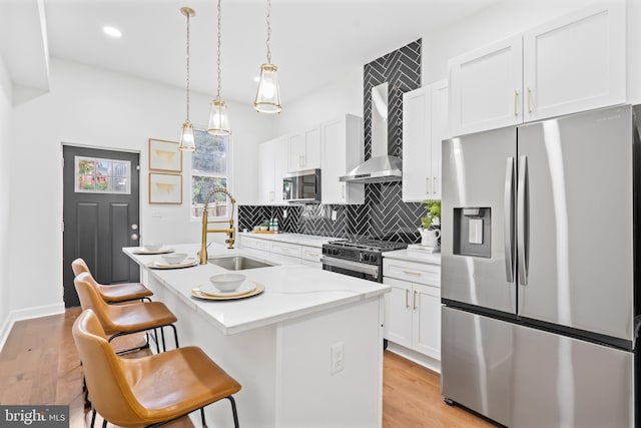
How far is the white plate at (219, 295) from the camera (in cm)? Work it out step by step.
Opposite edges: (191, 294), (264, 288)
True size: about 31.9 cm
Size in pixels = sqrt((264 - 191)^2 + (294 - 288)^2) = 73 px
Focal length: about 320 px
Depth = focal length * true size / size in pixels = 320 * 31.9 / 73 = 139.8 cm
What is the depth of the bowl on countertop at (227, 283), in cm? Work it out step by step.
Opposite edges: (209, 280), (245, 278)
True size: about 16.0 cm
Size in pixels = sqrt((245 - 209)^2 + (280 - 278)^2) = 36 px
Depth = focal length * true size / size in pixels = 320 * 16.0 / 36 = 142.2 cm
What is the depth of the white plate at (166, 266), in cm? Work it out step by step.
Opposite edges: (147, 264), (198, 263)
True size: about 34.5 cm
Size in pixels = sqrt((198 - 147)^2 + (264 - 263)^2) = 51 px
Depth = focal length * true size / size in pixels = 320 * 34.5 / 51 = 216.5 cm
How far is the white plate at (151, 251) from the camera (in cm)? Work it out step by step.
Opposite edges: (132, 250), (174, 250)
True size: about 36.8 cm
Size in pixels = 174 - 132 = 42 px
Depth = focal length * true size / size in pixels = 320 * 36.8 / 42 = 280.4 cm
